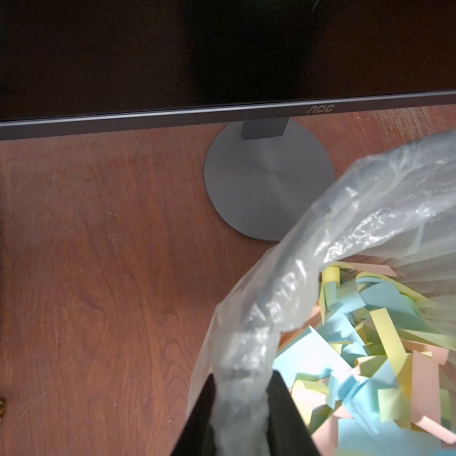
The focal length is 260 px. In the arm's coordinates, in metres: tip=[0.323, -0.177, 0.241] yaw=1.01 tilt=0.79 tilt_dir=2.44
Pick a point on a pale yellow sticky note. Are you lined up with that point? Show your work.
Pale yellow sticky note: pixel (394, 407)
Spot straight below the gripper: (247, 376)
Offset right in the image: about 0.113 m
Offset up in the image: about -0.035 m
Image right, in the arm's axes = (cos(yaw), sin(yaw)) = (cos(1.01), sin(1.01)) = (0.532, 0.847)
Image up, in the arm's axes = (-sin(yaw), cos(yaw)) = (-0.847, 0.532)
Move = offset right * image right + offset up * image up = 0.113 * (0.532, 0.847) + (-0.035) * (-0.847, 0.532) = (0.090, 0.077) m
New position = tip + move = (0.323, -0.177) + (0.090, 0.077) = (0.413, -0.100) m
Length of the move = sqrt(0.090^2 + 0.077^2) = 0.118 m
Lined up (within 0.02 m)? 0.118 >= 0.02, so no
